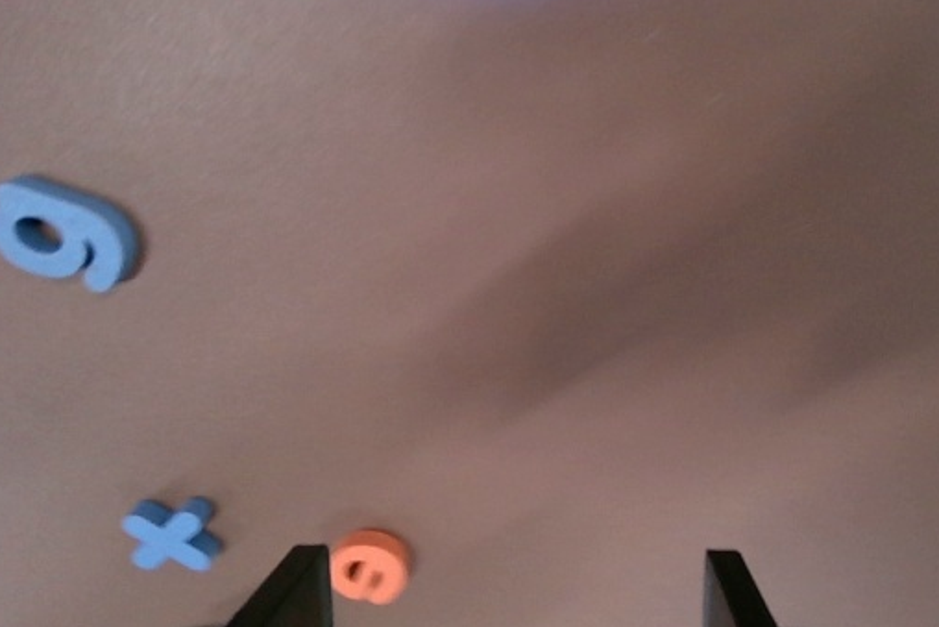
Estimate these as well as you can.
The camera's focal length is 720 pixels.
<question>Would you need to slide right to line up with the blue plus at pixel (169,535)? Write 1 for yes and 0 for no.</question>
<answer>0</answer>
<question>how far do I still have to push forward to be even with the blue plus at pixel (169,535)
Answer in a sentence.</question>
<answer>Ignoring sideways offset, the blue plus at pixel (169,535) is ahead of the fingertips along the approach axis by 65 millimetres.</answer>
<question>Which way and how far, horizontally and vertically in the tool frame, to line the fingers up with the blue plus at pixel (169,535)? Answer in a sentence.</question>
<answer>To center the blue plus at pixel (169,535) on the tool axis, the gripper moves 118 millimetres to the left and 20 millimetres down.</answer>
